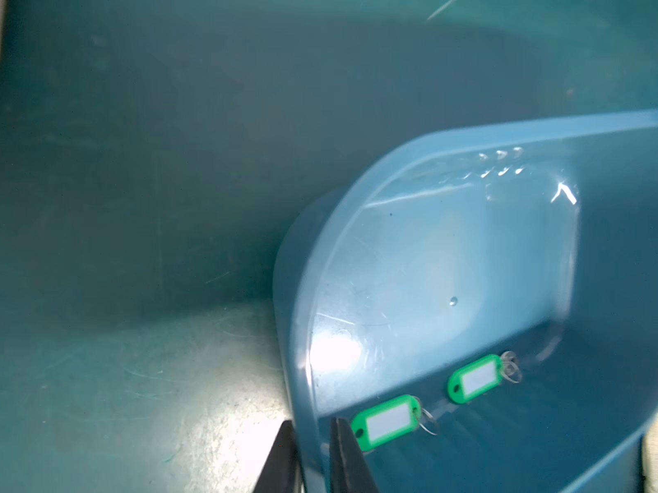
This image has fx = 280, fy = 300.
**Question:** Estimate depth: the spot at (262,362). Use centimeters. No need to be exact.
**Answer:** Approx. 14 centimeters

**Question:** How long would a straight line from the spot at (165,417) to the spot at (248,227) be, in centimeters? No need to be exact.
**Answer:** Approx. 9 centimeters

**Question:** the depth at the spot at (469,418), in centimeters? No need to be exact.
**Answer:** Approx. 18 centimeters

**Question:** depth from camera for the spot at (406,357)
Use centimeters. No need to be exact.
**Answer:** Approx. 17 centimeters

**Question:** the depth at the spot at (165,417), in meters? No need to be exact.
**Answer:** Approx. 0.12 meters

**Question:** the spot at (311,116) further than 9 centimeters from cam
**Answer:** Yep

